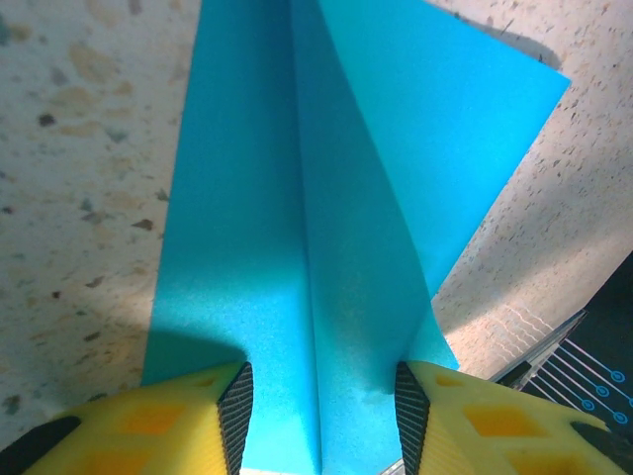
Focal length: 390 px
<question>I'm wondering how far the surface at 607,382 is from the surface at 442,452.
a: 73.9cm
b: 136.3cm</question>
<answer>a</answer>
<question>Give me the range from the camera to the surface at 87,353.
a: 10.4cm
b: 3.7cm
c: 2.2cm
d: 6.2cm</question>
<answer>d</answer>
<question>For this image, determine the depth of the surface at 231,244.
a: 16.4cm
b: 25.7cm
c: 6.7cm
d: 10.5cm</question>
<answer>c</answer>
